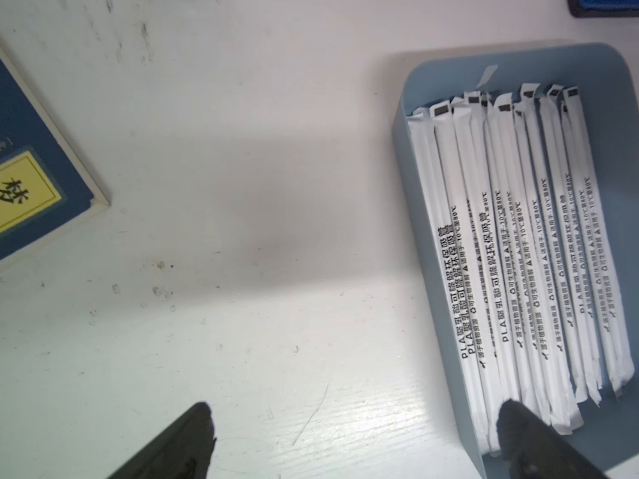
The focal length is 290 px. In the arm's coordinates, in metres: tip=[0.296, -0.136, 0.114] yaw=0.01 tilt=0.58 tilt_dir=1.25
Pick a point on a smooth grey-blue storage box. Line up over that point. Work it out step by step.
Smooth grey-blue storage box: pixel (631, 422)
Spot straight below the gripper: (330, 345)
Offset right in the picture ≈ 0.224 m
Offset up in the picture ≈ -0.058 m
Picture right, in the arm's axes = (cos(yaw), sin(yaw)) = (cos(0.01), sin(0.01)) = (1.000, 0.010)
Picture up, in the arm's axes = (-sin(yaw), cos(yaw)) = (-0.010, 1.000)
Move = offset right × picture right + offset up × picture up = 0.224 × (1.000, 0.010) + (-0.058) × (-0.010, 1.000) = (0.225, -0.056) m
New position = tip + move = (0.296, -0.136) + (0.225, -0.056) = (0.521, -0.192) m
Distance to move = √(0.225² + (-0.056)²) = 0.232 m
Lined up before the move (within 0.02 m)? 0.232 ≥ 0.02, so no
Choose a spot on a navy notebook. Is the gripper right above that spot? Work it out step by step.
Navy notebook: pixel (25, 188)
Spot straight below the gripper: (330, 345)
Offset right in the picture ≈ -0.169 m
Offset up in the picture ≈ 0.090 m
Picture right, in the arm's axes = (cos(yaw), sin(yaw)) = (cos(0.01), sin(0.01)) = (1.000, 0.010)
Picture up, in the arm's axes = (-sin(yaw), cos(yaw)) = (-0.010, 1.000)
Move = offset right × picture right + offset up × picture up = -0.169 × (1.000, 0.010) + 0.090 × (-0.010, 1.000) = (-0.170, 0.088) m
New position = tip + move = (0.296, -0.136) + (-0.170, 0.088) = (0.126, -0.048) m
Distance to move = √((-0.170)² + 0.088²) = 0.191 m
Lined up (within 0.02 m)? 0.191 ≥ 0.02, so no
